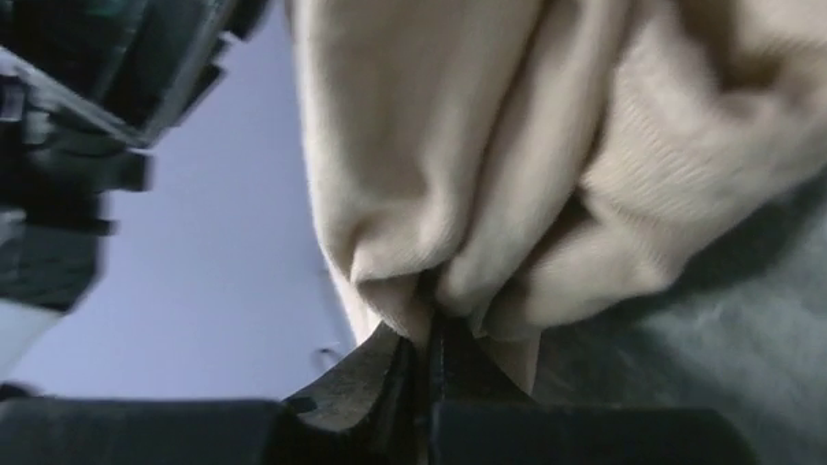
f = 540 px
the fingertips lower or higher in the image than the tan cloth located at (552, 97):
lower
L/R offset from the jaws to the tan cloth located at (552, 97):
2.1 cm right
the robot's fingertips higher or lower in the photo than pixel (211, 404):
higher
